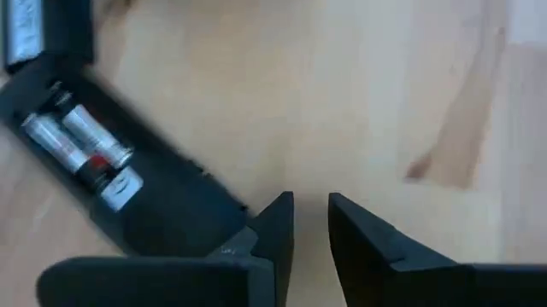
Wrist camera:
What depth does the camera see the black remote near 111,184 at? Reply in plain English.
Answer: Roughly 10.4 centimetres from the viewpoint.
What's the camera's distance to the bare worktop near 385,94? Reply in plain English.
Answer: Around 10.9 centimetres.
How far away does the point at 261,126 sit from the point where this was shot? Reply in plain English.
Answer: The point at 261,126 sits about 11.1 centimetres away.
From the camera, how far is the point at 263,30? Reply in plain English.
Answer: Roughly 11.7 centimetres from the viewpoint.
